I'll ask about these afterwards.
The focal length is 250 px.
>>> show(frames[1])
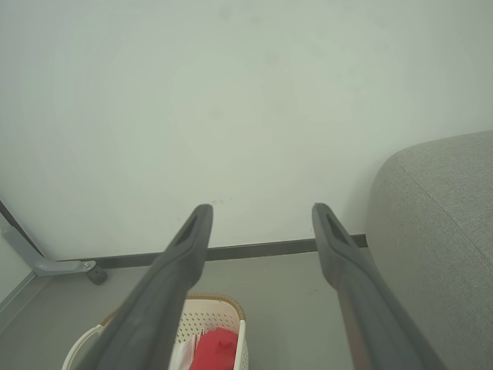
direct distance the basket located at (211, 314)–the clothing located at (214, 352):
8 centimeters
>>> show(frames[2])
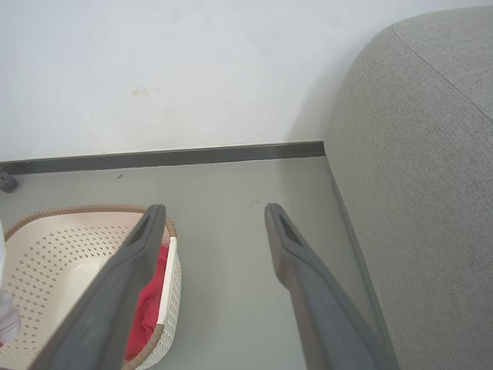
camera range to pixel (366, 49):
39 centimeters
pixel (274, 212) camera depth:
10 centimeters
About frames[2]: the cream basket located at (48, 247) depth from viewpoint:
41 centimeters
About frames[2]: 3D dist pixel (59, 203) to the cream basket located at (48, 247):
21 centimeters
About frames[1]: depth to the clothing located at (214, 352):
42 centimeters
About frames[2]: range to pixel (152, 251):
8 centimeters
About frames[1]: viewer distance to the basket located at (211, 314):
49 centimeters
